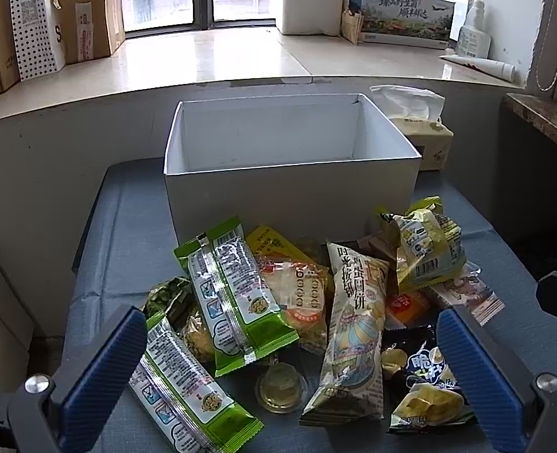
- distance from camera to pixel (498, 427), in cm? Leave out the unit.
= 6.5
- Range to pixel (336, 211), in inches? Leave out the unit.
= 15.9
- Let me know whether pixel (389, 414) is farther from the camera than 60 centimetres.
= nope
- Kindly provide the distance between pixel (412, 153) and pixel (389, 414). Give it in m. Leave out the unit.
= 0.289
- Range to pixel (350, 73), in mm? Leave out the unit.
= 585
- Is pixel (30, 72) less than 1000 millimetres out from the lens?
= yep
